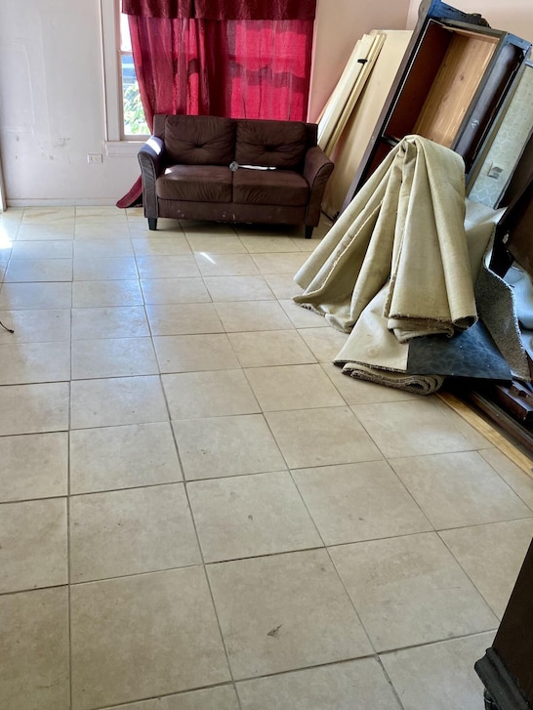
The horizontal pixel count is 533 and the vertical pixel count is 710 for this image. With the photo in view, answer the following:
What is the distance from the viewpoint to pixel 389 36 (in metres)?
5.24

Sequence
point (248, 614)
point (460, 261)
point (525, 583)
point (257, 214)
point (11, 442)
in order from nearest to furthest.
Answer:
point (525, 583), point (248, 614), point (11, 442), point (460, 261), point (257, 214)

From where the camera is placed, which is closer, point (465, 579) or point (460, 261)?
point (465, 579)

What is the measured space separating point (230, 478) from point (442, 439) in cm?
98

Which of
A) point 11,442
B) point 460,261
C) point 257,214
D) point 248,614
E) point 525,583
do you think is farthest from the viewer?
point 257,214

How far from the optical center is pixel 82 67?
210 inches

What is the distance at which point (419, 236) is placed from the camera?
326cm

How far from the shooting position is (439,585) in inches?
79.9

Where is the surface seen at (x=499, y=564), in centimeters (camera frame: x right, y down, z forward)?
(78, 70, 213)

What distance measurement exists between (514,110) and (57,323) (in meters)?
2.83

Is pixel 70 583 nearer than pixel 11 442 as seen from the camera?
Yes

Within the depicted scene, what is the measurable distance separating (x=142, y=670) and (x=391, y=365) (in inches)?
74.8

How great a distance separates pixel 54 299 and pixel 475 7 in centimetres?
361

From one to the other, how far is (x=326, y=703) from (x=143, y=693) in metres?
0.47

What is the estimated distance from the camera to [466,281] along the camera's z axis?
10.1ft

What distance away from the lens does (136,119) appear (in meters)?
5.67

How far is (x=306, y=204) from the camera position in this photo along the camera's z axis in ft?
16.7

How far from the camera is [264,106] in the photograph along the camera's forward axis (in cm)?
574

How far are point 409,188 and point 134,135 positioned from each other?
3.21 m

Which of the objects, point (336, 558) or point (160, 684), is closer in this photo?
point (160, 684)

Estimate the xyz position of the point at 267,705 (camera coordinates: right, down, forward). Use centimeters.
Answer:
(0, 90, 163)

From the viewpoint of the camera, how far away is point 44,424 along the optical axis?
268 centimetres

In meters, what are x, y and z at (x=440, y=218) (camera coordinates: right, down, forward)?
(0.88, -0.69, 3.25)
